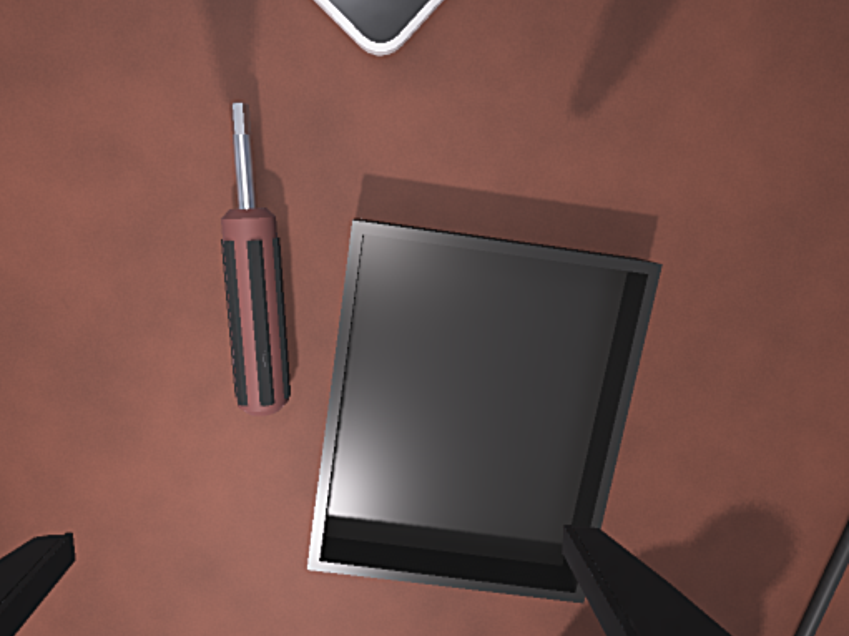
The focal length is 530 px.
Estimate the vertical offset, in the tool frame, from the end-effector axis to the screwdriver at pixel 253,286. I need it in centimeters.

up 3.3

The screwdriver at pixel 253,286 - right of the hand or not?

no

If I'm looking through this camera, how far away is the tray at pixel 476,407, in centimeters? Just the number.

19.5

